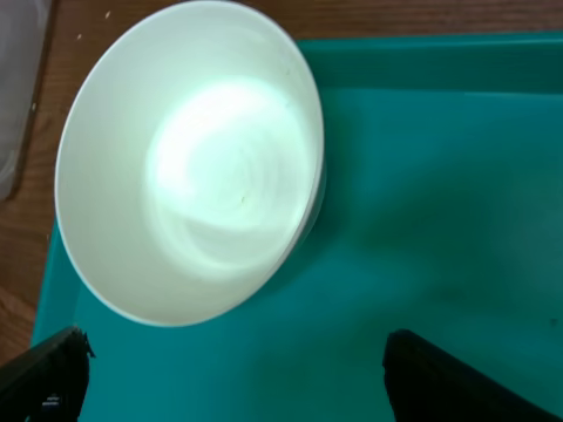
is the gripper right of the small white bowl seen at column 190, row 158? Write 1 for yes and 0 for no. 1
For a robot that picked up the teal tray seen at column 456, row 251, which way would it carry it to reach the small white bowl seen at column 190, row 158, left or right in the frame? left
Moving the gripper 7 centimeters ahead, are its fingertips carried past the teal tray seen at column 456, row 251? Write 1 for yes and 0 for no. 1
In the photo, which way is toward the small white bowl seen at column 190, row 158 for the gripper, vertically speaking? up
